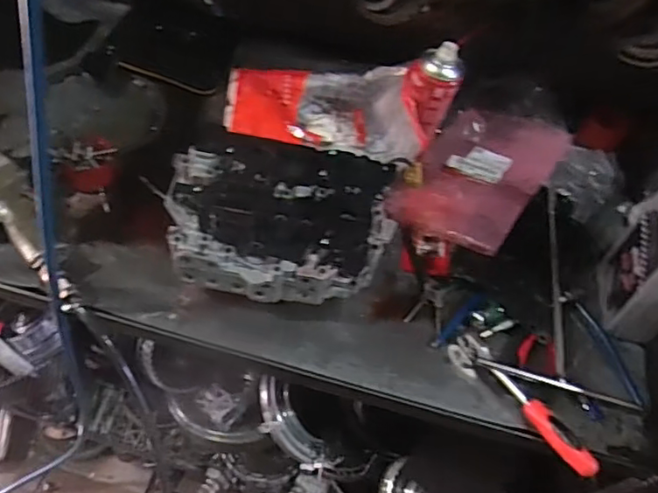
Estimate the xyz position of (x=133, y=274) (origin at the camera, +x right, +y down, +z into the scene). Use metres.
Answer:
(-0.246, 0.036, 0.721)

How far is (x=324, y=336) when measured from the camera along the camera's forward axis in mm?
700

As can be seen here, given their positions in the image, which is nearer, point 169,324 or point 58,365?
point 169,324

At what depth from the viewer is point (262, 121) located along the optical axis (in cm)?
91.2

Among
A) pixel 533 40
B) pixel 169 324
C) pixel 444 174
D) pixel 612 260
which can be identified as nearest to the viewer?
pixel 169 324

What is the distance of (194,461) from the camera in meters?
1.050

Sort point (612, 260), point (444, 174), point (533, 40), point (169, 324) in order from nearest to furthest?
1. point (169, 324)
2. point (612, 260)
3. point (444, 174)
4. point (533, 40)

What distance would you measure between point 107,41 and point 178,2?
14.5cm

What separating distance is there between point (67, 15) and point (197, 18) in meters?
0.230

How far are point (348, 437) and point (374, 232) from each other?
1.383 ft

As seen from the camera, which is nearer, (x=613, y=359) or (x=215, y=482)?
(x=613, y=359)

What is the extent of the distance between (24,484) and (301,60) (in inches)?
42.01

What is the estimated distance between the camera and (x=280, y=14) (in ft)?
3.295

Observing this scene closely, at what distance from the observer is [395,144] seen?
2.826 ft

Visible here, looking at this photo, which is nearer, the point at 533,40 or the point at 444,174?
the point at 444,174

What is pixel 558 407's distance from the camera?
2.202 feet

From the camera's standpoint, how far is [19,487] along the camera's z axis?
1.230 meters

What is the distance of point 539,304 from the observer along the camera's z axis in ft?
2.465

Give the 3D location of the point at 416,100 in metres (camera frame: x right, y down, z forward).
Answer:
(0.122, -0.203, 0.821)

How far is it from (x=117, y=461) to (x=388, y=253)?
0.867m

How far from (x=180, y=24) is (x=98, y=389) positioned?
2.175 feet

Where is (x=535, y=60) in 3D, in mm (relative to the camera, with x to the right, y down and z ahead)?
(339, -305, 977)

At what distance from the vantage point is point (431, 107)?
32.30 inches
